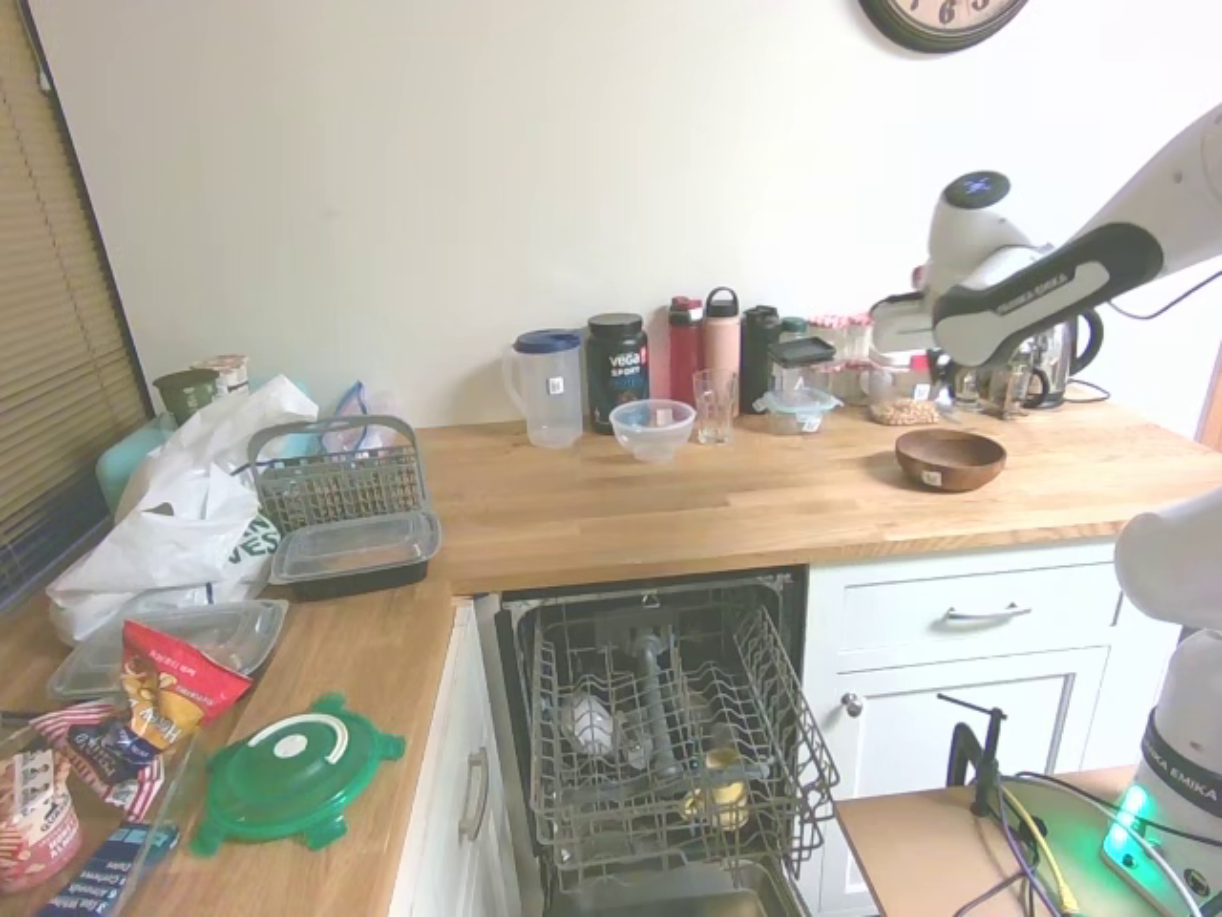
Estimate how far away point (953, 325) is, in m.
0.79
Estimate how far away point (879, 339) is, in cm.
99.8
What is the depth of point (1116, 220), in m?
0.63
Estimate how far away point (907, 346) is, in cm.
100.8
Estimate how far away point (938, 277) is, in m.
0.89
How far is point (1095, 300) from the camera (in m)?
0.67
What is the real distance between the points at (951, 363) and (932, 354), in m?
0.04
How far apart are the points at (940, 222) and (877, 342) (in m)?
0.21
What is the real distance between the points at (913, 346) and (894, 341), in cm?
3.0
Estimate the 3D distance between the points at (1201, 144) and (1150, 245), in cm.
7.7
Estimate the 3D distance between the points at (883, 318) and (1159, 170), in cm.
37.9
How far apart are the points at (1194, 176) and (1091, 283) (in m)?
0.11
